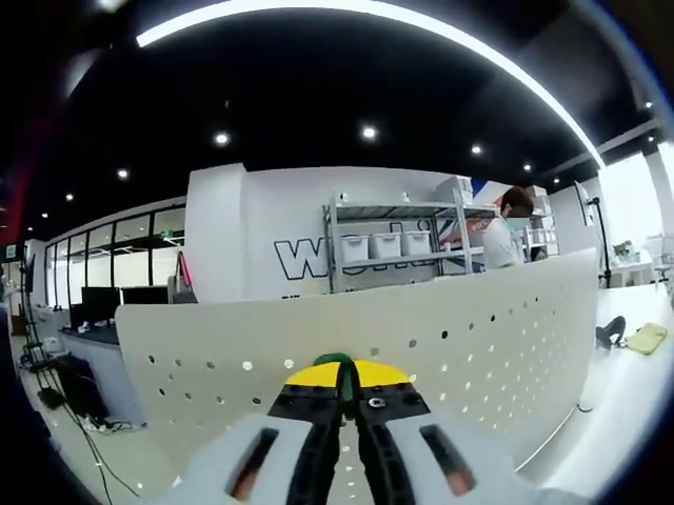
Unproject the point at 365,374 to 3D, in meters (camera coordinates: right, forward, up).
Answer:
(0.011, 0.090, -0.052)

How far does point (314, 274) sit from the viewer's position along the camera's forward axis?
2.56 meters

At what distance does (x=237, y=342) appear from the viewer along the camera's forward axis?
0.11 m

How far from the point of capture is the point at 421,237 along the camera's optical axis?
7.189ft

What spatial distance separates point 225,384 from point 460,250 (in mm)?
2642

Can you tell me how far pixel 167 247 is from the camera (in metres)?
2.58

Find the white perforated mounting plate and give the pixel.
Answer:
(474,337)

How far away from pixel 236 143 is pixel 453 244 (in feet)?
10.23

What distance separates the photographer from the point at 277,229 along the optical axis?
2.53m

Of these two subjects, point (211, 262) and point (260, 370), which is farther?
point (211, 262)

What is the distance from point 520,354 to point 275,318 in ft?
0.73

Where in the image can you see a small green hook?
[349, 392]

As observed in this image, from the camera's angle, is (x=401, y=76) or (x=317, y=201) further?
(x=317, y=201)

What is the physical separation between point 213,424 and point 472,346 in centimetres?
19.8

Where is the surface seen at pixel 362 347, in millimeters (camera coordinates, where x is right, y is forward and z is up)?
(12, 125, -54)

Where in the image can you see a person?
(503, 234)

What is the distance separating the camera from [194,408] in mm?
100

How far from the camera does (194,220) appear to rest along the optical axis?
2088 millimetres

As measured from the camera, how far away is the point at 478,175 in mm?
3396

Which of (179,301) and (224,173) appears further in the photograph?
(224,173)
